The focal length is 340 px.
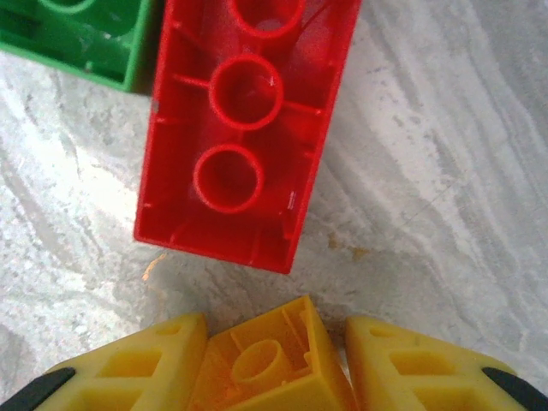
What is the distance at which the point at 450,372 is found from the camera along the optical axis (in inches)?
2.48

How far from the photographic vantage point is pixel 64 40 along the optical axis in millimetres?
75

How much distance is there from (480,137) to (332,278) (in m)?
0.05

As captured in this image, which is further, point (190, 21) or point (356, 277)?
point (356, 277)

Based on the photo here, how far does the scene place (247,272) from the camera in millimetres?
91

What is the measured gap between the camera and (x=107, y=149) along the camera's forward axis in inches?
3.28

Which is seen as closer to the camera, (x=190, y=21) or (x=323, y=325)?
(x=190, y=21)

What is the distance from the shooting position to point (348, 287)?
0.09 meters

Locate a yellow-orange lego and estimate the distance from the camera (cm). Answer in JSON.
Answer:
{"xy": [270, 364], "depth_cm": 8.1}

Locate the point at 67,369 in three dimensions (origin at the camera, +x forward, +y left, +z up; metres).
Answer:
(0.064, 0.040, -0.031)

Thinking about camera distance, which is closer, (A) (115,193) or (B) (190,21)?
(B) (190,21)

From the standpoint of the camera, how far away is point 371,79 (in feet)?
0.26

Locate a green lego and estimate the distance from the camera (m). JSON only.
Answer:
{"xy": [77, 34], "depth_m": 0.075}

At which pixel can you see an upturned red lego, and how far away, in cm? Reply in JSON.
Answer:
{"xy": [248, 128], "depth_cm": 6.1}

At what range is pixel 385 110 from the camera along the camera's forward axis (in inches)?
3.18

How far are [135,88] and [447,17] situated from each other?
70 millimetres

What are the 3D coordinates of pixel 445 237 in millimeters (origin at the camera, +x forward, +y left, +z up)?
(88, -45, -8)

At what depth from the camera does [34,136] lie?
0.271 ft

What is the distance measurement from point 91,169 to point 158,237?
1.38 inches

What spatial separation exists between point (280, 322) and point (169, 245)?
39 mm
